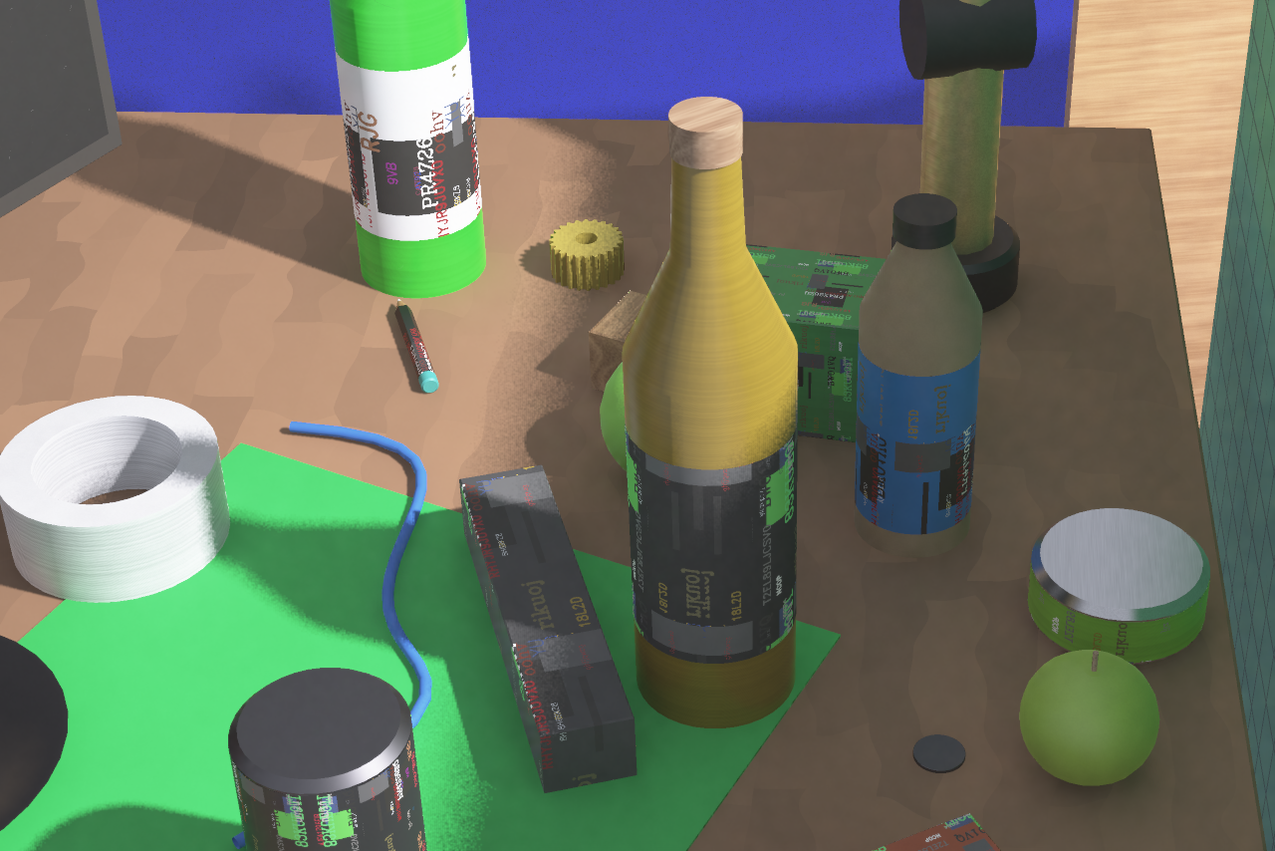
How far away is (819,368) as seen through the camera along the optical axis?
1277mm

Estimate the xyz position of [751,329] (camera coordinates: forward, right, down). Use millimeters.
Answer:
(1009, 48, -40)

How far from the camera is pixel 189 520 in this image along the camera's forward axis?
1207 millimetres

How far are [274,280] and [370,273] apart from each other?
0.201 ft

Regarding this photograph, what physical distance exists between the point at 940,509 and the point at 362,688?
1.143 ft

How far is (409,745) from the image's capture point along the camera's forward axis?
96.9cm

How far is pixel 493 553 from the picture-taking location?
3.845 feet

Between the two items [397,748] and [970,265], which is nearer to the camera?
[397,748]

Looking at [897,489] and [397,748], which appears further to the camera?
[897,489]

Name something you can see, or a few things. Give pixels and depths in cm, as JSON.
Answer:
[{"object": "pencil", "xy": [416, 348], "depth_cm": 137.1}, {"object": "bottle", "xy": [711, 450], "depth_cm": 102.6}]

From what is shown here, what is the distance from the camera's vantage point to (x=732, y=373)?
1009 mm

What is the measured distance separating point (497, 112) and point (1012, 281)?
67.18 inches

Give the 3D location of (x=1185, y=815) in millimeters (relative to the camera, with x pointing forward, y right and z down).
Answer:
(1066, 242, 172)

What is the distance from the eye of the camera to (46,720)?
1115 mm

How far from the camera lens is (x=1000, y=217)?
1.485 m

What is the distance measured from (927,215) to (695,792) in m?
0.289

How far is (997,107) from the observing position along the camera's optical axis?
52.79 inches

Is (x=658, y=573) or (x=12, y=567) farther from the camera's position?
(x=12, y=567)
